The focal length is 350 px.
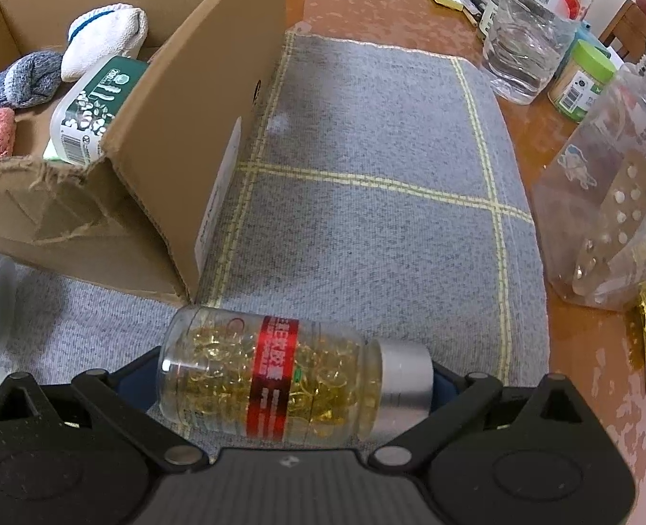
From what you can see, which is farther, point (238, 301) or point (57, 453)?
point (238, 301)

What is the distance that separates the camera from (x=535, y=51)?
206mm

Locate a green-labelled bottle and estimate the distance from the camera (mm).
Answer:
(96, 108), 127 mm

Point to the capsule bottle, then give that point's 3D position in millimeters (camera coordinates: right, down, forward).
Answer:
(273, 375), at (-14, 34, 101)

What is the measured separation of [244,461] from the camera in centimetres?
5.3

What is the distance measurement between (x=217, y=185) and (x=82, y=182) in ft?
0.275

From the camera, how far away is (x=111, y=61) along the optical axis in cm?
13.7

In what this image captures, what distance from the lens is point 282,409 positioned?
3.94 inches

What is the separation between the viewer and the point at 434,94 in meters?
0.235

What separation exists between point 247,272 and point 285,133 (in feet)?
0.304

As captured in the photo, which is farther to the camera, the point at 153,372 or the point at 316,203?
the point at 316,203

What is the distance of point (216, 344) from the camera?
0.102 m

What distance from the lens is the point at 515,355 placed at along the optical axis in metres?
0.158

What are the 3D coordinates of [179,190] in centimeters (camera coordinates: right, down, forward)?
(-4.4, -2.3, 10.1)

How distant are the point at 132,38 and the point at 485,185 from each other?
0.848 feet

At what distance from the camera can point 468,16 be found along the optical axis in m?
0.329

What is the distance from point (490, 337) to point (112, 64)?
237 millimetres

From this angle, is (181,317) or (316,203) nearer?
(181,317)

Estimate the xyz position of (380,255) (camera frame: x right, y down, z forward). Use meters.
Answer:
(0.029, -0.003, 0.174)
